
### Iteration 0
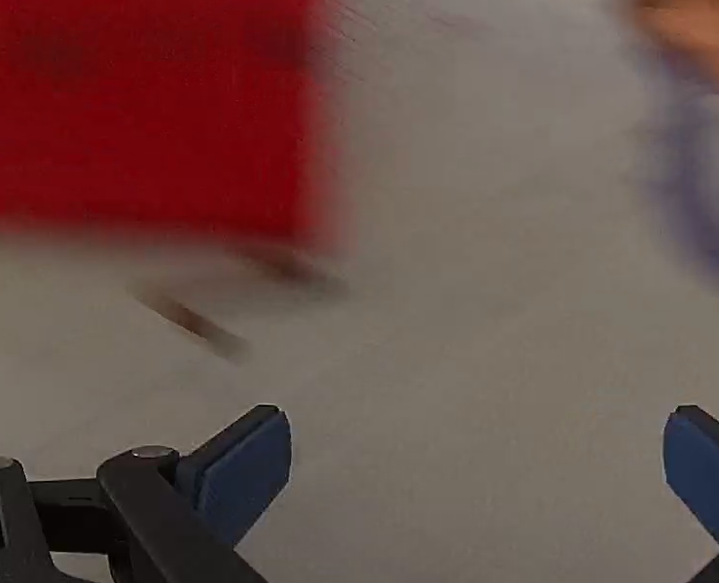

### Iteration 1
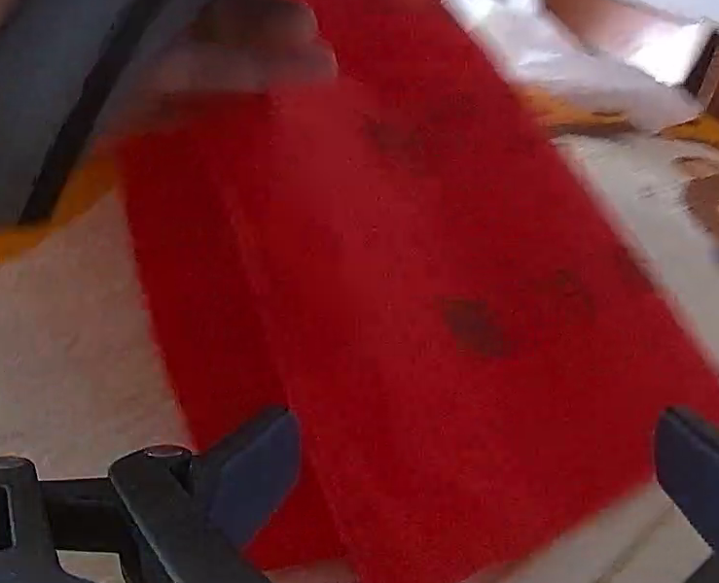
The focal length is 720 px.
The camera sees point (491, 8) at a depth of 602 mm.
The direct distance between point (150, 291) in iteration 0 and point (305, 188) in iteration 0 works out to 64 mm.
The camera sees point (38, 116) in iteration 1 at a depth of 163 mm.
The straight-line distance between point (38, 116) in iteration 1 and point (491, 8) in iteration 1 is 525 mm.
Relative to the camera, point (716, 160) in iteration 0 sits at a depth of 368 mm.
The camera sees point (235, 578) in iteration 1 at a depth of 70 mm.
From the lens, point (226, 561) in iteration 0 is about 73 mm away.
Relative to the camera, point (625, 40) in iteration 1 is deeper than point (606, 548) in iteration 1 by 535 mm.
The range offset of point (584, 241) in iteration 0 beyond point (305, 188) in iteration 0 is 39 mm.
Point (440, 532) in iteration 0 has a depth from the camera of 173 mm.
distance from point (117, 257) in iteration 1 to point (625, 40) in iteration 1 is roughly 661 mm
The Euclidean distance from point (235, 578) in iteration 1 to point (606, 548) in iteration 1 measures 168 mm.
